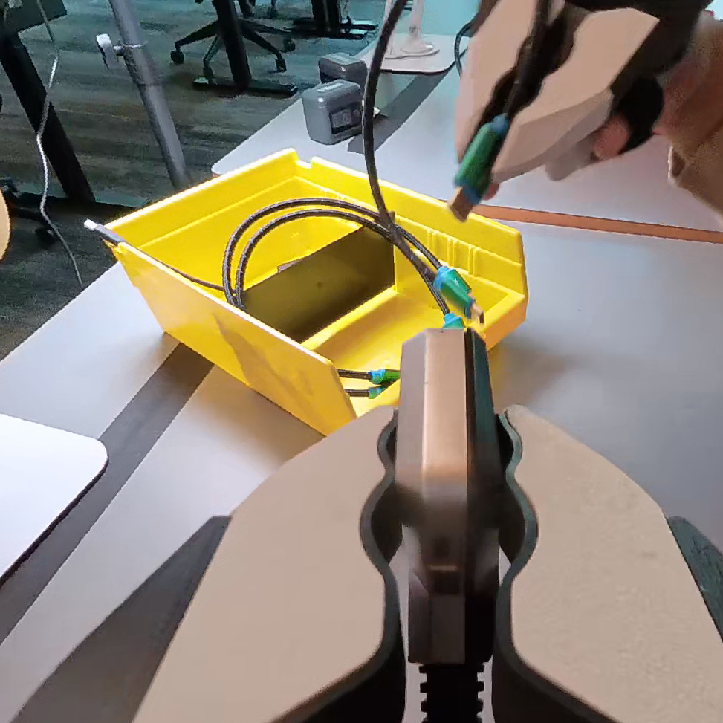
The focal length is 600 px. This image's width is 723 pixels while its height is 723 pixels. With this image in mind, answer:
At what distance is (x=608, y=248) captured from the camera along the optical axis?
649mm

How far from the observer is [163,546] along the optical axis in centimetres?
41.7

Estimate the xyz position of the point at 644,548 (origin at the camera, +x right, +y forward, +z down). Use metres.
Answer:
(0.042, 0.079, 0.028)

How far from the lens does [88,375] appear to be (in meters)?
0.575

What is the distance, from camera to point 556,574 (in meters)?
0.076

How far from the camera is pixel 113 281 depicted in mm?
697

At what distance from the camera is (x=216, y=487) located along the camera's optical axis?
45.3 cm

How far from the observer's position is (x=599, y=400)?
18.64 inches

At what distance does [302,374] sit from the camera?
43.3cm

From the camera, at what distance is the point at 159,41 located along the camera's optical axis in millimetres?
4286

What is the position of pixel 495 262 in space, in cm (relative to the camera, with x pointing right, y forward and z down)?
(11.8, 51.3, -7.7)

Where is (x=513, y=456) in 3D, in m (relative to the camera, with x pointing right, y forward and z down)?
(0.029, 0.106, 0.019)
